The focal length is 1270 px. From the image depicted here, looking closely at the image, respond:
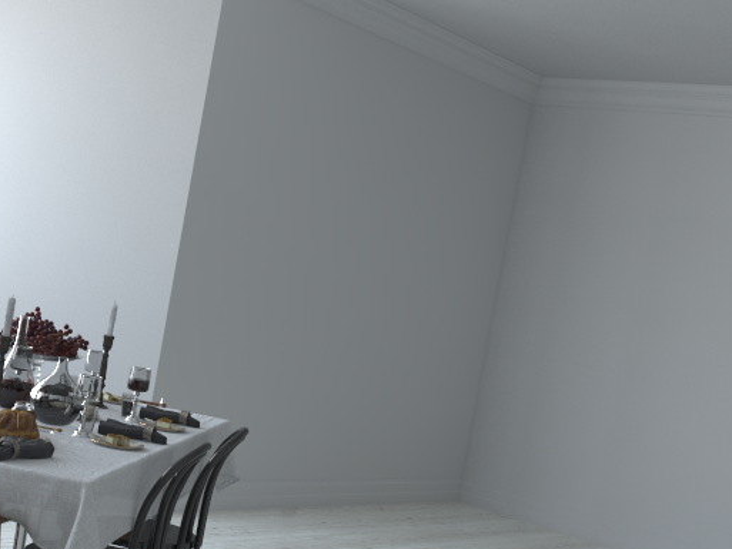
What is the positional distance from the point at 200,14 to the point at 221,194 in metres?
1.02

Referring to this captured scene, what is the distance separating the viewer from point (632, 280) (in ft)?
30.2

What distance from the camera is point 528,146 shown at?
9917 millimetres

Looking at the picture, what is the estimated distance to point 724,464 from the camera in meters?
8.62

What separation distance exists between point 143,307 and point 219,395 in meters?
0.80

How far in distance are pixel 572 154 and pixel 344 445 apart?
2870 mm

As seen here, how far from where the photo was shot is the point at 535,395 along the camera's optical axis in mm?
9596

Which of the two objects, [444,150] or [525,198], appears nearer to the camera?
[444,150]

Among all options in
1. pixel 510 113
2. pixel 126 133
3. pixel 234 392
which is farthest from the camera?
pixel 510 113

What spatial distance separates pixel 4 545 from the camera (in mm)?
5998

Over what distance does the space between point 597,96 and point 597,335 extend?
70.4 inches

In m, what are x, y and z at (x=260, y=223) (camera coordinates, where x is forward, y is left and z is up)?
(7.76, 0.64, 0.31)

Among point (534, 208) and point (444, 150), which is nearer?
point (444, 150)

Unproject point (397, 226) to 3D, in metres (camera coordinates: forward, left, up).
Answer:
(8.82, -0.22, 0.33)

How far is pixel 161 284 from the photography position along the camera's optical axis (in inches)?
285

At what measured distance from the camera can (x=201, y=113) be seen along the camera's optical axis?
7275mm

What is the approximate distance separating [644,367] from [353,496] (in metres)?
2.29

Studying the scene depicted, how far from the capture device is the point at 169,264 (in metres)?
7.26

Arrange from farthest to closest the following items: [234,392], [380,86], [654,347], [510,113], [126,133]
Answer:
[510,113] > [654,347] > [380,86] > [234,392] > [126,133]

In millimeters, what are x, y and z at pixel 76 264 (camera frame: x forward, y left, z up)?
(7137, 1627, 54)

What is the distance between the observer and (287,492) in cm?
827

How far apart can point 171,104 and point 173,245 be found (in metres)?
0.80

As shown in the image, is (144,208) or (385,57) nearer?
(144,208)
